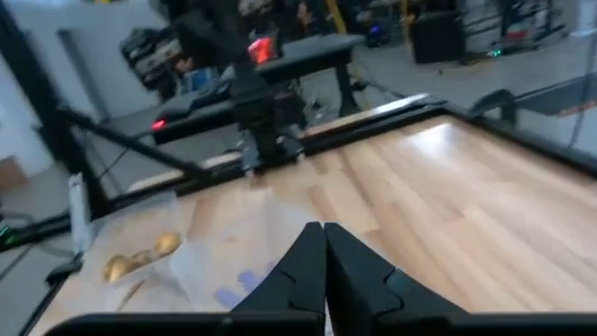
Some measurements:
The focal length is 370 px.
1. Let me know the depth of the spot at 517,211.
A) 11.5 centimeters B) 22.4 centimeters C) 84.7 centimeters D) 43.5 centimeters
D) 43.5 centimeters
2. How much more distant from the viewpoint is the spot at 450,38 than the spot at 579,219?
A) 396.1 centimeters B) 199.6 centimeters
A) 396.1 centimeters
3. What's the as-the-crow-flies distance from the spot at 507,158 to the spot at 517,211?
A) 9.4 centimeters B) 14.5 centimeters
B) 14.5 centimeters
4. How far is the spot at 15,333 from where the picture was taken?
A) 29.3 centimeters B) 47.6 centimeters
B) 47.6 centimeters
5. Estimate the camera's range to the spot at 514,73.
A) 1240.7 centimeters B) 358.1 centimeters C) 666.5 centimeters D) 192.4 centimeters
B) 358.1 centimeters
